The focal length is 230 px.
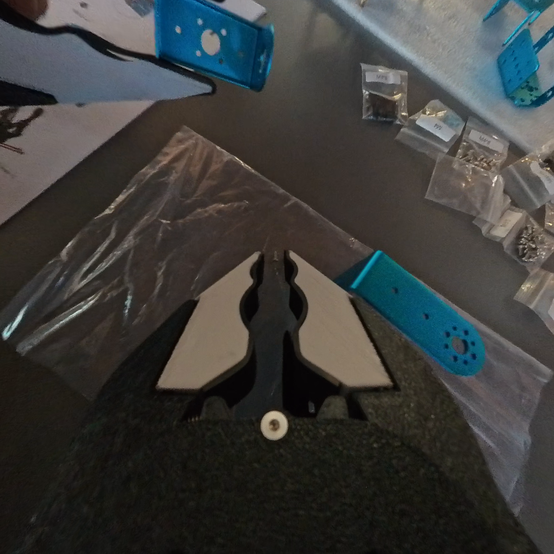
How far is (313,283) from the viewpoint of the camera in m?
0.104

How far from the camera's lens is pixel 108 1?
0.188 metres

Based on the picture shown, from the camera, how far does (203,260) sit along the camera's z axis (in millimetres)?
154

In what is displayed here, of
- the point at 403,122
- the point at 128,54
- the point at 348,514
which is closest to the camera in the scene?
the point at 348,514

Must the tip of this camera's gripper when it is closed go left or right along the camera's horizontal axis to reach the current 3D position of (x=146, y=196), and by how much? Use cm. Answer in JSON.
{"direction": "left", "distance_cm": 8.9}

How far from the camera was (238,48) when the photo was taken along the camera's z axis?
0.336 ft

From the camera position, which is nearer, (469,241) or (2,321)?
(2,321)

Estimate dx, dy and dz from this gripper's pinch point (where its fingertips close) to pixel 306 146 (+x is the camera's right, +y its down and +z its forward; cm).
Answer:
(2.4, -8.6, 2.9)

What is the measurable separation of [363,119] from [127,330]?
23.5 centimetres

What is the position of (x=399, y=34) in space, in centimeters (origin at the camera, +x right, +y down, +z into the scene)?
(11.2, -22.0, 21.1)

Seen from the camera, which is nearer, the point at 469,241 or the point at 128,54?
the point at 128,54

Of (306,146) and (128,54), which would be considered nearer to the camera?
(128,54)

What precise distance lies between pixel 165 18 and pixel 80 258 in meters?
0.132

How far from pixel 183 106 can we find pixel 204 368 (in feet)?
0.646

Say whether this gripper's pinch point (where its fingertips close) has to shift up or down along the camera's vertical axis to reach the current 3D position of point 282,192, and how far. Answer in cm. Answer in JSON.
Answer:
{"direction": "up", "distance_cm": 4.7}

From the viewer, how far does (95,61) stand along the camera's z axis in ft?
0.296

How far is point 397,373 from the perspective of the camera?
6.6 centimetres

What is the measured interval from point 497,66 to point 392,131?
0.437 feet

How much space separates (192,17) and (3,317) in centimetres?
18.4

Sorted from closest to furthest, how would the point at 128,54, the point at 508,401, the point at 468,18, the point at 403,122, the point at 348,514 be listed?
the point at 348,514
the point at 128,54
the point at 508,401
the point at 403,122
the point at 468,18

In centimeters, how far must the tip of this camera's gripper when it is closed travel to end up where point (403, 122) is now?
16.2

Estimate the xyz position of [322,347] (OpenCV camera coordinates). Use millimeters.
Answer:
(15, 23, 74)

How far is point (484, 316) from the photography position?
16.6 centimetres

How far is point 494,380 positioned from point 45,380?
0.279 m

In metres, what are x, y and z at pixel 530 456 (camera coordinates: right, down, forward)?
(0.163, 0.115, 0.149)

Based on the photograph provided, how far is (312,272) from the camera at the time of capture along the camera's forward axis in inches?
4.39

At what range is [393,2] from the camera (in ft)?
0.717
